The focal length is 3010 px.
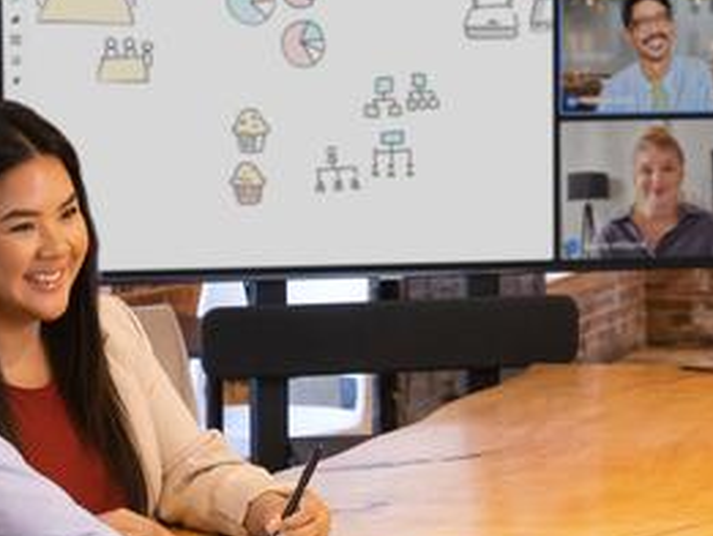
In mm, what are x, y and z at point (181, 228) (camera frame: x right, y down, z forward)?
(-320, -72, 5508)

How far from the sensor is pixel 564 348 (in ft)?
17.4

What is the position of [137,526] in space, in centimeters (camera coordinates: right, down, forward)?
(-26, 31, 364)

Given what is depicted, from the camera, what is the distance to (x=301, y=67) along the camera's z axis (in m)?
5.53

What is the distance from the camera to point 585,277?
11.5m

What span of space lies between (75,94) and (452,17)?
71cm

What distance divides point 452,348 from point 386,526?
1.58 m

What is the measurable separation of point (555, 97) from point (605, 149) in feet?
0.44

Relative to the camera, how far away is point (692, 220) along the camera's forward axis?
5.69 metres

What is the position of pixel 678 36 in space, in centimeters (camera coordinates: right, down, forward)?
(60, -43, 565)

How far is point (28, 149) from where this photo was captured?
12.5 ft

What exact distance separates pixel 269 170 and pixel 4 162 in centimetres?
178

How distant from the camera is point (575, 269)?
225 inches

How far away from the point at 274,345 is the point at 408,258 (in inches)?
20.1

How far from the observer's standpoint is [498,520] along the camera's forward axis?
12.3ft

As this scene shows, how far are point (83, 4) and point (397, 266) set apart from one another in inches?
29.9

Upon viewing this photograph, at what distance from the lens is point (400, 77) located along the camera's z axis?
557 centimetres

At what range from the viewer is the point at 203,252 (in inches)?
218
